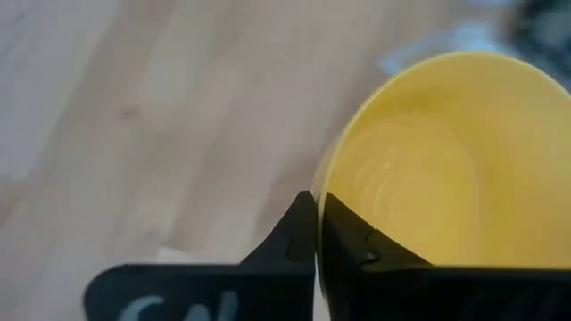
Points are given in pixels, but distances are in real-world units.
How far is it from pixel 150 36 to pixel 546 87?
0.337 metres

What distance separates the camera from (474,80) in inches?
5.14

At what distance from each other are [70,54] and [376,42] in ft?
1.246

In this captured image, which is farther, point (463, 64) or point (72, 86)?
point (72, 86)

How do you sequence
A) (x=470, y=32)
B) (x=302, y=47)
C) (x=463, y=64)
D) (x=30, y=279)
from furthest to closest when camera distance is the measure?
(x=470, y=32), (x=302, y=47), (x=30, y=279), (x=463, y=64)

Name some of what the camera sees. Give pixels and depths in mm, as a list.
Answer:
- bowl (410, 187): 151 mm

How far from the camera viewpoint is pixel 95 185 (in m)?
0.297

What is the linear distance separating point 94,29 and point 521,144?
370 millimetres

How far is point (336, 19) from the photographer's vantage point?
396 millimetres

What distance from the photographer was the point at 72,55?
0.287m

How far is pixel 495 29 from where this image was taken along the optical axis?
0.515m

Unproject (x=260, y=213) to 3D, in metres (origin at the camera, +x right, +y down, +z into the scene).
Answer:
(-0.031, 0.065, 0.364)

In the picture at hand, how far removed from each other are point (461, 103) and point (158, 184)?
29.2cm

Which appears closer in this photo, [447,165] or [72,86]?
[447,165]

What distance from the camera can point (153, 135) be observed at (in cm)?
31.6

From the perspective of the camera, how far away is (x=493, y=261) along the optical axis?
0.507ft

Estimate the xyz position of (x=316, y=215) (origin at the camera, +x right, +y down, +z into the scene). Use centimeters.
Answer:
(0.9, 1.5, 8.3)

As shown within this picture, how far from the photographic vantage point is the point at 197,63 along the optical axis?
0.331 metres
